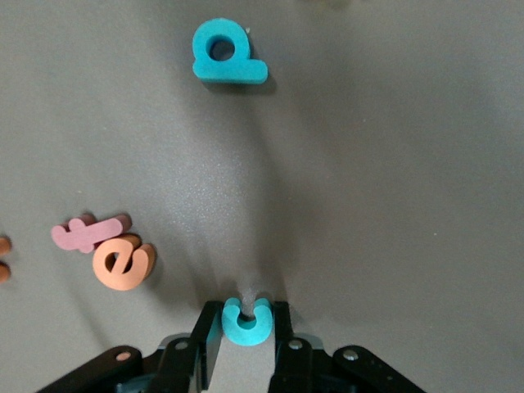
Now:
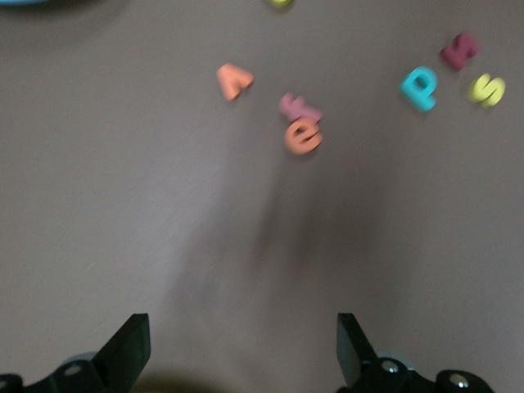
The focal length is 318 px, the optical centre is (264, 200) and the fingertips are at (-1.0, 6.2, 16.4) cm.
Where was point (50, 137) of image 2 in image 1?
out of view
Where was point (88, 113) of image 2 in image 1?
out of view
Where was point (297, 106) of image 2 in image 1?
[81, 233]
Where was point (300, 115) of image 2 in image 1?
[95, 242]
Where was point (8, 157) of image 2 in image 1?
out of view
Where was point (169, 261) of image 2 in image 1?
out of view
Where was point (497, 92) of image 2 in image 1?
out of view
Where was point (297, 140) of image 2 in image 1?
[118, 271]
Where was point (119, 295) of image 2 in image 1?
out of view
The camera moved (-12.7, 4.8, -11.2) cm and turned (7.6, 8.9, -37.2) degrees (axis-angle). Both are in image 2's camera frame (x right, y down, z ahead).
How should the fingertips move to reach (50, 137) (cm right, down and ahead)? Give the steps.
In image 1: out of view, so can't triangulate
Depth ≈ 24.2 cm
Right of the camera ≈ -16.5 cm
Down from the camera ≈ -4.9 cm
Offset = (right, down, depth) − fingertips = (-16.5, -4.9, 24.2) − (-1.0, 6.2, 16.4) = (-15.5, -11.1, 7.8) cm
If I closed now, would that point be between the fingertips? no
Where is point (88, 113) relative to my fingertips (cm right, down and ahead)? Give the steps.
In image 1: out of view, so can't triangulate
Depth ≈ 24.4 cm
Right of the camera = (x − centre x) × depth ÷ focal length = (88 − 264) × 24.4 ÷ 318 = -13.5 cm
Down from the camera = (y − centre y) × depth ÷ focal length = (113 − 200) × 24.4 ÷ 318 = -6.7 cm
Offset = (right, down, depth) − fingertips = (-13.5, -6.7, 24.4) − (-1.0, 6.2, 16.4) = (-12.5, -12.9, 8.0) cm
If I closed now, would that point be between the fingertips? no
